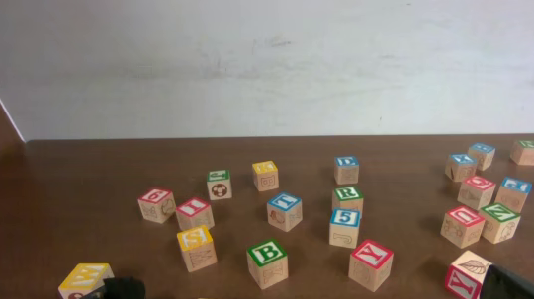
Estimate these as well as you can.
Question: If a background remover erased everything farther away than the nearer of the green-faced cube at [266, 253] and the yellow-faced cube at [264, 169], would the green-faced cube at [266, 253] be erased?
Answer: no

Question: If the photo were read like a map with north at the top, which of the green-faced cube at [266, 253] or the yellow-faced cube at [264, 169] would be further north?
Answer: the yellow-faced cube

